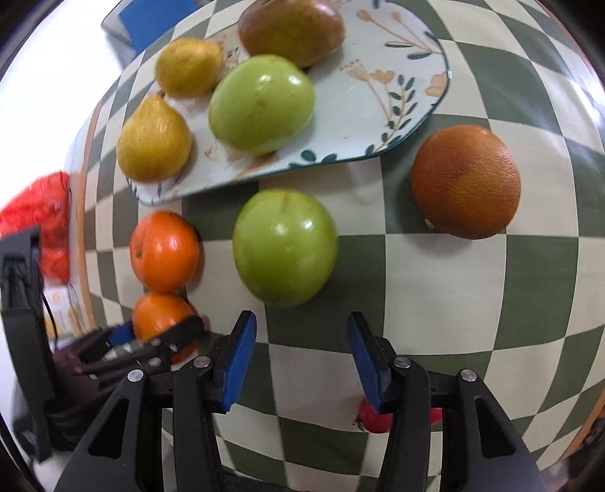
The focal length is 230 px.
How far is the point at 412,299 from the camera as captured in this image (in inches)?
4.88

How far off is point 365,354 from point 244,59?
0.716 feet

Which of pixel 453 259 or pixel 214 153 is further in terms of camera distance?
pixel 214 153

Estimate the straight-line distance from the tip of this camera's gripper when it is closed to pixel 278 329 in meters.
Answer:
0.035

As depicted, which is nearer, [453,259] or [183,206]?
[453,259]

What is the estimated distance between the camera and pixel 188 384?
2.37 inches

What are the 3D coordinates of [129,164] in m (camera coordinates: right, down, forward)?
(-0.115, -0.062, 0.117)

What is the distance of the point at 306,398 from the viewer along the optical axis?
0.155 m

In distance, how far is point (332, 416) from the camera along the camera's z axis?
14.9cm

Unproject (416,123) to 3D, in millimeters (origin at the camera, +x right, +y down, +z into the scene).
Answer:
(55, -63, 87)

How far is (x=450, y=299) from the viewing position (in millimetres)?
115

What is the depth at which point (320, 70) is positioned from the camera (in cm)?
12.0

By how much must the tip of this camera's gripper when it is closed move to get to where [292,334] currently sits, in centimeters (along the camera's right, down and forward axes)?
(-0.7, 1.6, 2.4)

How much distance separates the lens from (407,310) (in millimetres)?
125

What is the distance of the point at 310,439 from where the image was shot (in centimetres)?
15.8

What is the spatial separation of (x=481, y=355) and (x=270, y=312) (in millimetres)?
150

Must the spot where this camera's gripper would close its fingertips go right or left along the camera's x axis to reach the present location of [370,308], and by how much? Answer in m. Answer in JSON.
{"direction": "right", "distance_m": 0.041}

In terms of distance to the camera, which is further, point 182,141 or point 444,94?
point 182,141

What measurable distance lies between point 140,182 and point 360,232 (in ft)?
0.513

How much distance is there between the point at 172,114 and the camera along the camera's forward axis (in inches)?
4.75

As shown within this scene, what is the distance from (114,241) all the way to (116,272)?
42 millimetres

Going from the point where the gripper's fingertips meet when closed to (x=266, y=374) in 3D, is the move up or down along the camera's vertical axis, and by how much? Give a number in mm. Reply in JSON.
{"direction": "down", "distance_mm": 55}

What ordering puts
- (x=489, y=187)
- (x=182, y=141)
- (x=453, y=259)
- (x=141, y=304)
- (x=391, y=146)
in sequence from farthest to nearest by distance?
(x=141, y=304), (x=182, y=141), (x=453, y=259), (x=391, y=146), (x=489, y=187)

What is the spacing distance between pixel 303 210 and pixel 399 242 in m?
0.061

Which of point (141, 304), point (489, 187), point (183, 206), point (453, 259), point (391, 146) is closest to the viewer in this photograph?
point (489, 187)

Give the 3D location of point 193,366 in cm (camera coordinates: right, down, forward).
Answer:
(-3.8, 3.9, 7.0)

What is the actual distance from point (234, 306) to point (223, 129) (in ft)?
0.402
